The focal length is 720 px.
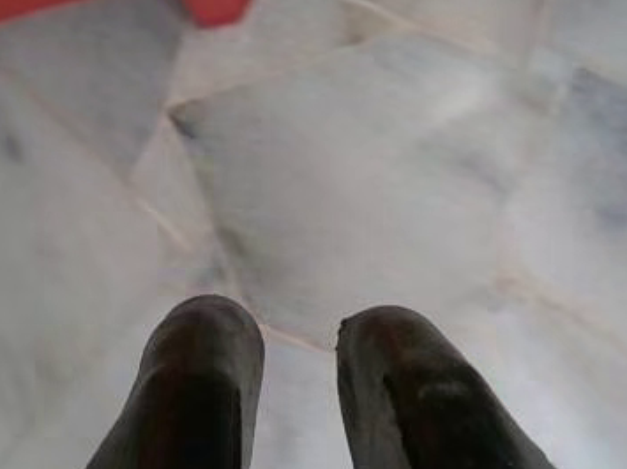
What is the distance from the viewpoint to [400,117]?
26.28 inches

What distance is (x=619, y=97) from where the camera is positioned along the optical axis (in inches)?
26.91

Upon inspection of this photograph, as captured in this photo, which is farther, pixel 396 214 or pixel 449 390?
pixel 396 214

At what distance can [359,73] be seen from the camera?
67.0cm

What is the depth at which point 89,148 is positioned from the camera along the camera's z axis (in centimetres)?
64.6

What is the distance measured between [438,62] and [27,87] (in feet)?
1.242

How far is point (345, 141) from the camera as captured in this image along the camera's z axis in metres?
0.661

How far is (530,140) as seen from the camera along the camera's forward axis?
0.673m

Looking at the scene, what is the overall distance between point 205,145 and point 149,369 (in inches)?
23.25

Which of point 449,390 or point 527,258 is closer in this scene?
point 449,390

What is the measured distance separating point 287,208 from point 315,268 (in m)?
0.060

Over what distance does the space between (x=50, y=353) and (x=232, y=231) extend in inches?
7.79

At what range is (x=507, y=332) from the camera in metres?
0.650

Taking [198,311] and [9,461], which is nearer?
[198,311]

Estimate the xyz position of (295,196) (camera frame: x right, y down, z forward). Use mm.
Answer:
(-17, -33, 652)

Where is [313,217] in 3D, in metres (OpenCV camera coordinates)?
(-0.001, -0.014, 0.651)

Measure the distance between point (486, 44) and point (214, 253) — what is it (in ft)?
1.035

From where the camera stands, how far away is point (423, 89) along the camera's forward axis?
672 millimetres

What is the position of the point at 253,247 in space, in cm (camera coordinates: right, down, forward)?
(-5.5, 1.3, 64.4)

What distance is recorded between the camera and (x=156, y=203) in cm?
64.4

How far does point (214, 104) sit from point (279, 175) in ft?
0.290
